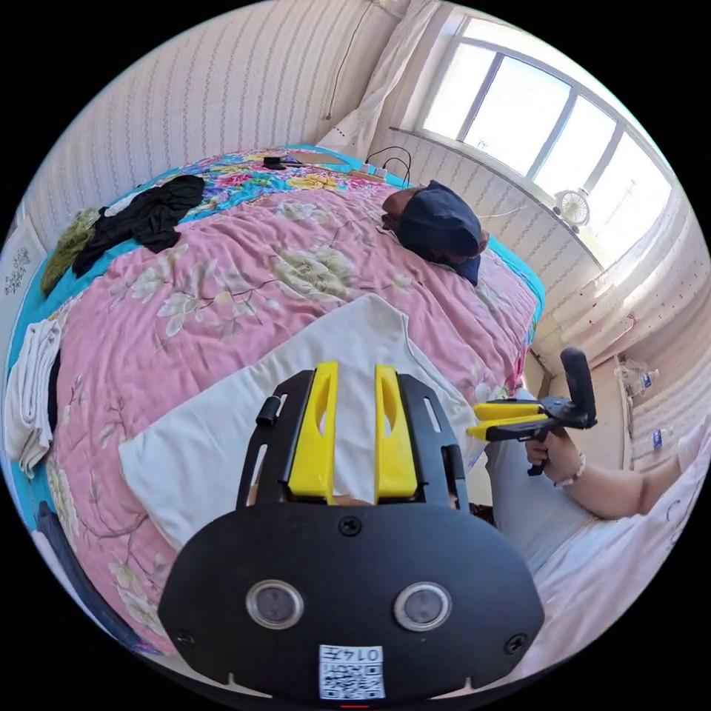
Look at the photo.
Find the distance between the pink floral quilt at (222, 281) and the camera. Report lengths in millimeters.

364 mm.

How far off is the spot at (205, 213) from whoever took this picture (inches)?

18.4 in.

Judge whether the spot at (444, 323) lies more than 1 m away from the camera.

No.

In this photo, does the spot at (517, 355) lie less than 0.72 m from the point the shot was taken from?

Yes.

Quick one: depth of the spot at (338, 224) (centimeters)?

52.8 cm.

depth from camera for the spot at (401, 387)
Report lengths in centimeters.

10.1 cm.

